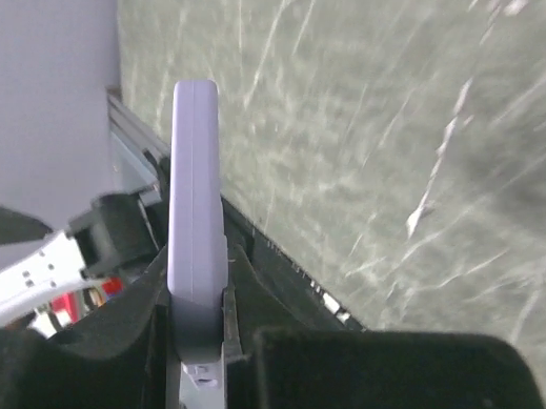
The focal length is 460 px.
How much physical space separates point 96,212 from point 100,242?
3.1cm

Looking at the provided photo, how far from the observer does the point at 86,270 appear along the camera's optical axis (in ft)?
1.473

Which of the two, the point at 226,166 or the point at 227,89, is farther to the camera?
the point at 226,166

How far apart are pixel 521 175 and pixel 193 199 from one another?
205mm

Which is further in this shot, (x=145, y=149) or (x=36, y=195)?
(x=36, y=195)

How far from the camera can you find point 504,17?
23.8 cm

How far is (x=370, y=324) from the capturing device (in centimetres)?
38.2

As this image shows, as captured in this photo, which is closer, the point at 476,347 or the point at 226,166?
the point at 476,347

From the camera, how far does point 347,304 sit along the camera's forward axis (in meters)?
0.396

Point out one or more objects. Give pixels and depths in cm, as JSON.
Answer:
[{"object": "case", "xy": [196, 185], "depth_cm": 11.8}]

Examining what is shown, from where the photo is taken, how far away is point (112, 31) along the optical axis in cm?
65.3

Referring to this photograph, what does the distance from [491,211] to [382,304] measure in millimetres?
122

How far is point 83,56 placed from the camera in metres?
0.646

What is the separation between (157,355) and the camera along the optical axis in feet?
0.271

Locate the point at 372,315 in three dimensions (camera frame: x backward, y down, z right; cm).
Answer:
(-37.6, 8.9, 7.8)

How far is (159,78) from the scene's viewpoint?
1.823 ft

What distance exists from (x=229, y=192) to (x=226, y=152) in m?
0.045

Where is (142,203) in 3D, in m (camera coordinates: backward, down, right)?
(-0.513, -0.001, -0.151)
